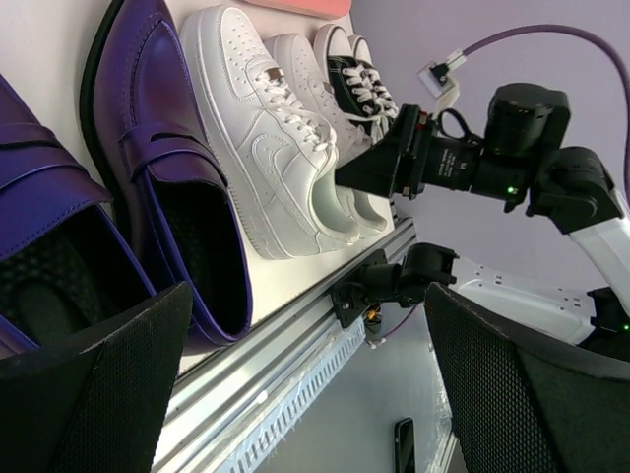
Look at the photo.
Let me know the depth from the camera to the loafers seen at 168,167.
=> 26.0 centimeters
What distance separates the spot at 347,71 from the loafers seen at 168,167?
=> 43.1 centimeters
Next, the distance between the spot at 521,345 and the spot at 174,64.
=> 32.2 centimeters
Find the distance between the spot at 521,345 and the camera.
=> 8.2 centimeters
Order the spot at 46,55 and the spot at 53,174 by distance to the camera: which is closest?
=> the spot at 53,174
